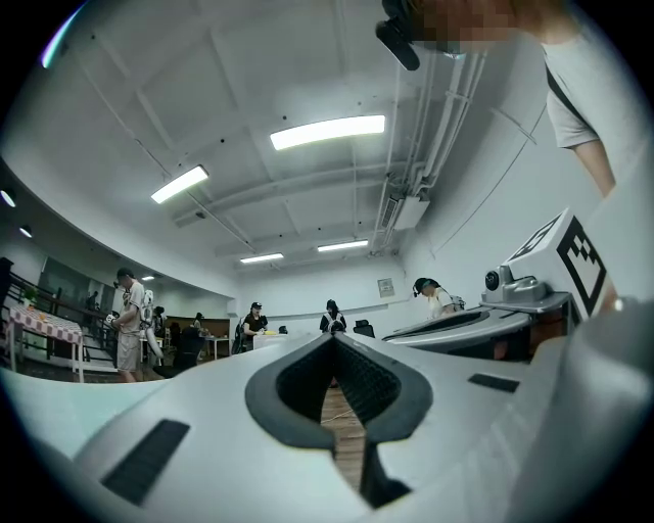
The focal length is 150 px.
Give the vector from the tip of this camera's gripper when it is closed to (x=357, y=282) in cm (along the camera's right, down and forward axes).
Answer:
(84.6, 65.4, 446.0)

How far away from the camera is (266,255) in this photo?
3.680 meters

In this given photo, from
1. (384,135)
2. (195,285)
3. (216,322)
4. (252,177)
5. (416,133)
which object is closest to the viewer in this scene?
(416,133)

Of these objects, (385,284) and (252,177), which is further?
(385,284)

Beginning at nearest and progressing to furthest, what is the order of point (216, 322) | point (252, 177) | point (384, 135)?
1. point (384, 135)
2. point (252, 177)
3. point (216, 322)

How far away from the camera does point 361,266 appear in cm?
473.7

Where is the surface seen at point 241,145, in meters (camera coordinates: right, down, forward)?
(-1.326, -1.733, 1.857)

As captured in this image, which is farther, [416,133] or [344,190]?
[344,190]

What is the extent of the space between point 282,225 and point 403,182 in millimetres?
2753

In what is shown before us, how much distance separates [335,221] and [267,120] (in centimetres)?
250.3

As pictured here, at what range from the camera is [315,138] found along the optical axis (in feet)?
4.327

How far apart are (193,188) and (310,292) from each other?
3892 mm

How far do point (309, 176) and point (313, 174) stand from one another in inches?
2.96

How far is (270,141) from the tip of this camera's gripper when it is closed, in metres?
2.665

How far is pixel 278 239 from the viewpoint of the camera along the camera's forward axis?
4068 millimetres

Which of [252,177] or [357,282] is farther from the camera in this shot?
[357,282]

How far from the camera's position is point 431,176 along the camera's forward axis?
185.0 centimetres

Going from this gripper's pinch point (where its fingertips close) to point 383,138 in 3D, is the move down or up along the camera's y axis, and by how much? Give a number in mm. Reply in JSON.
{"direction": "up", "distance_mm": 1903}

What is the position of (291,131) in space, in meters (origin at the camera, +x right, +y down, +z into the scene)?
(-0.359, -1.245, 1.229)

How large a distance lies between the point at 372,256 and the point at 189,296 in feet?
22.161

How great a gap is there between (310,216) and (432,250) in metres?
2.759

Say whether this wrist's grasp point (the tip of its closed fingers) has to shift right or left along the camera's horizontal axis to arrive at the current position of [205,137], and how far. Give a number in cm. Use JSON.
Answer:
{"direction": "left", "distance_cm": 185.0}

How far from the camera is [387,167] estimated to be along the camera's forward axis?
1.853 metres

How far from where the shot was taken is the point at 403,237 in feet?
13.672

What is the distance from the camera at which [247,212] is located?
3095 millimetres

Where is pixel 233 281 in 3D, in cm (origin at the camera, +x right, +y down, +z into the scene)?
(-320.5, 75.8, 469.9)

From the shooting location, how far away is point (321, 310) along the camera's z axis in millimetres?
4371
